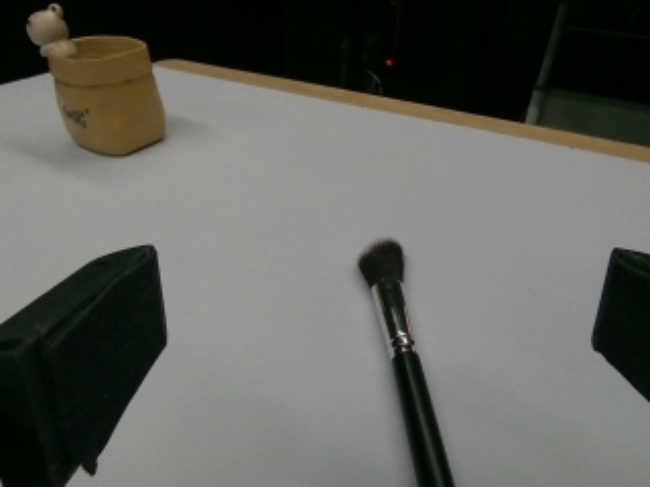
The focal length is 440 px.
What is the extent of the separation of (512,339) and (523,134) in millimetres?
303

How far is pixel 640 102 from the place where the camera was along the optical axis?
1412 millimetres

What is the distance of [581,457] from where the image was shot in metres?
0.152

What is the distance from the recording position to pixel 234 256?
253mm

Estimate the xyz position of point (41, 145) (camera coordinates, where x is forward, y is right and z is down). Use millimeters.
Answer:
(386, -244, -85)

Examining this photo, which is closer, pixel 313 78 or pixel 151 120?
pixel 151 120

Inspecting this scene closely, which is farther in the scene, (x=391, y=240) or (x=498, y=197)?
(x=498, y=197)

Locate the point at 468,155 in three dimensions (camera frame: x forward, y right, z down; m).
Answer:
(0.358, 0.118, -0.072)

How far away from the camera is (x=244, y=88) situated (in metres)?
0.517

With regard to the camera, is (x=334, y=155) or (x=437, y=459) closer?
(x=437, y=459)

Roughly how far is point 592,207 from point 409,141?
15.7cm

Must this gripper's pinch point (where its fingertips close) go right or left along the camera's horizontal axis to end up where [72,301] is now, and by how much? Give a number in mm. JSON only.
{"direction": "left", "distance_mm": 50}

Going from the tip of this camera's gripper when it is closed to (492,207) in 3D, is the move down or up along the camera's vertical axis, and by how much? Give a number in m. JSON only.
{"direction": "up", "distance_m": 0.030}

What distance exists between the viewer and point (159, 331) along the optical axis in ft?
0.281

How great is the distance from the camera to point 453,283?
230 millimetres

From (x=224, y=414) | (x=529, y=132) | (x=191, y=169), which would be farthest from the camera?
(x=529, y=132)

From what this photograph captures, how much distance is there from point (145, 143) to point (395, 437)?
12.44 inches

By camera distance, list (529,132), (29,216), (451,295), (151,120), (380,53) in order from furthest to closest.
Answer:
1. (380,53)
2. (529,132)
3. (151,120)
4. (29,216)
5. (451,295)

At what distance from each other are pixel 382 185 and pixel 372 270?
113 millimetres

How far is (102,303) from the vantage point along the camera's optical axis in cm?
6.8

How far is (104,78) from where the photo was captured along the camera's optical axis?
1.081 feet

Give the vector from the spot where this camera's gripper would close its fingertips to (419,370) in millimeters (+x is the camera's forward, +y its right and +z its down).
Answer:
(60, 25, 43)

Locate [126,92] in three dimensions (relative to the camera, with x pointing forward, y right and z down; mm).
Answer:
(343, -152, -117)

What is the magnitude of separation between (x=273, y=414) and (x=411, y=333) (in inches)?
2.60

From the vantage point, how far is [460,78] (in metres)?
1.575

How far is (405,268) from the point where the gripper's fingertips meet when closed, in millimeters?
133

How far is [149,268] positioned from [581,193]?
12.31 inches
